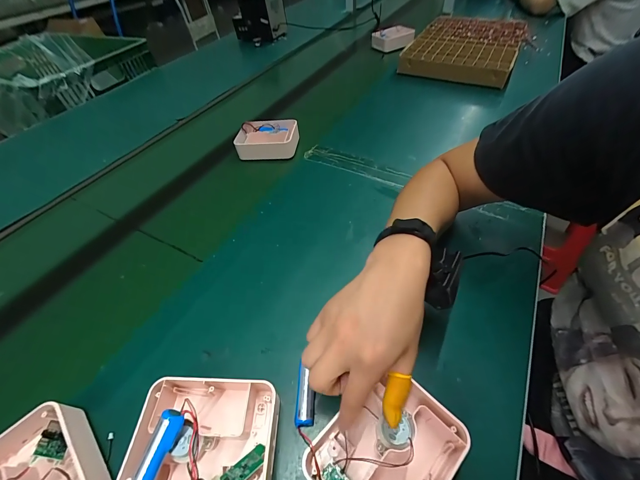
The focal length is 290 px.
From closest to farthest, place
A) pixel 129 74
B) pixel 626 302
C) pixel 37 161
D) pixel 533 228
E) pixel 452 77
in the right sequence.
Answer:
pixel 626 302 < pixel 533 228 < pixel 37 161 < pixel 452 77 < pixel 129 74

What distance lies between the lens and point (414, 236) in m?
0.286

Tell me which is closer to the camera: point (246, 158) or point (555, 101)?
point (555, 101)

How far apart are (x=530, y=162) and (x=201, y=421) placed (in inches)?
17.33

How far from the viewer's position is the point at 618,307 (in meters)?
0.249

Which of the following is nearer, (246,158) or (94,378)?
(94,378)

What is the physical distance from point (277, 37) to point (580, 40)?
45.77 inches

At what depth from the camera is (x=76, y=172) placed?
2.084 ft

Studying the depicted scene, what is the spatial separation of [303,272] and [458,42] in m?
0.852

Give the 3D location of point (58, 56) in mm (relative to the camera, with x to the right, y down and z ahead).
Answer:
(-1128, -790, 1235)

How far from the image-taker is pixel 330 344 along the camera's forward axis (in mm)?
245

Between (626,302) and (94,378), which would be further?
(94,378)

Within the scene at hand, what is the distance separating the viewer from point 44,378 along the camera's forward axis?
1.203ft

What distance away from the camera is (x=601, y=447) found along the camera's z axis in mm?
260

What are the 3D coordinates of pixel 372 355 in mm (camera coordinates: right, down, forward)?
(42, 93, 229)

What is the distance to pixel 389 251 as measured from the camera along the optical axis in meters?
0.281

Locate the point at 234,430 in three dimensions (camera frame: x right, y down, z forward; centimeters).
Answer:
(-8.8, 19.6, 29.5)

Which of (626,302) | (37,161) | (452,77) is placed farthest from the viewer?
(452,77)

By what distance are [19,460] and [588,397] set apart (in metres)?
0.561

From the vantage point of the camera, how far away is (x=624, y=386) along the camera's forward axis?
0.841ft

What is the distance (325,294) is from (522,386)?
0.256m

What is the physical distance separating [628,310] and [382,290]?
7.98 inches

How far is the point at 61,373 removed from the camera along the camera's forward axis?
0.373 meters
